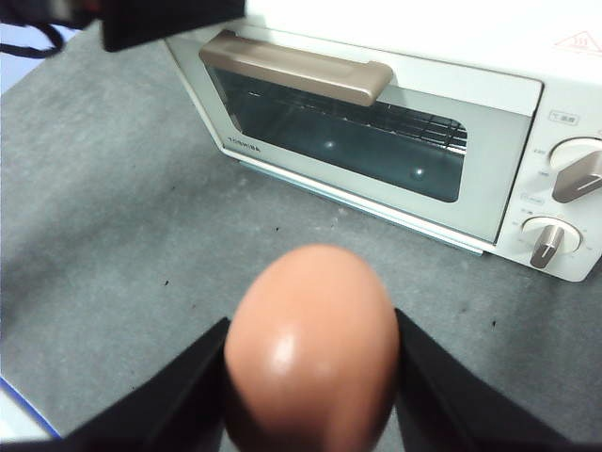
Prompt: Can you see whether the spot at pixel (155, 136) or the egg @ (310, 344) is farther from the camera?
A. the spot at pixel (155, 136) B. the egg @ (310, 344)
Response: A

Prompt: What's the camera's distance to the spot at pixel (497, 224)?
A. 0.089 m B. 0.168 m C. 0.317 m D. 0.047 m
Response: C

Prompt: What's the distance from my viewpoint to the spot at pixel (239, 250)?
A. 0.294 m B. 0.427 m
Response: B

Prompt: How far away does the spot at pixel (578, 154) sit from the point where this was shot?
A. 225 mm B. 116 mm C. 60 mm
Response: A

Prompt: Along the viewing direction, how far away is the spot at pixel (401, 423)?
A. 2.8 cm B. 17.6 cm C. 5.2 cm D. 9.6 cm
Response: D

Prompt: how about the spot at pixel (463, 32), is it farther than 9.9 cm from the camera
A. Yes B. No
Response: A

